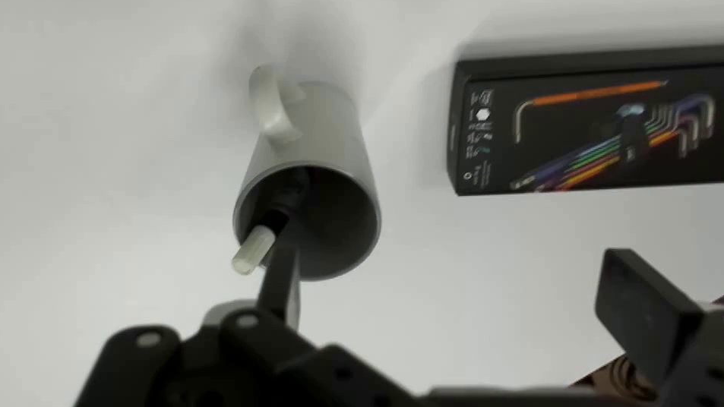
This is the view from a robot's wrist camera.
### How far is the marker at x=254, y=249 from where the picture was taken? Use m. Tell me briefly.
The distance between the lens and the marker at x=254, y=249 is 0.308 meters.

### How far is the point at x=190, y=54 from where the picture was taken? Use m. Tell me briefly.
The distance between the lens and the point at x=190, y=54 is 0.381 meters.

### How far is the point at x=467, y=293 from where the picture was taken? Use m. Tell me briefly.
The distance between the lens and the point at x=467, y=293 is 0.522 meters.

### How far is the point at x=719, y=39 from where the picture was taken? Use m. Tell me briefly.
The distance between the lens and the point at x=719, y=39 is 0.394 meters.

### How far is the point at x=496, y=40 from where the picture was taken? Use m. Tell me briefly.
The distance between the lens and the point at x=496, y=40 is 0.386 meters.

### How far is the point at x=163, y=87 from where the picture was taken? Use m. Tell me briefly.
The distance between the lens and the point at x=163, y=87 is 0.394 meters.

